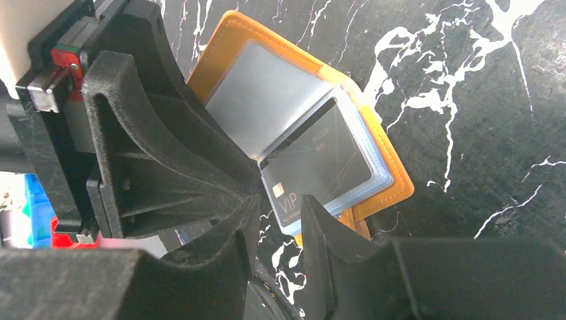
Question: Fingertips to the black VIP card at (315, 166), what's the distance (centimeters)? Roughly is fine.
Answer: The gap is 5 centimeters.

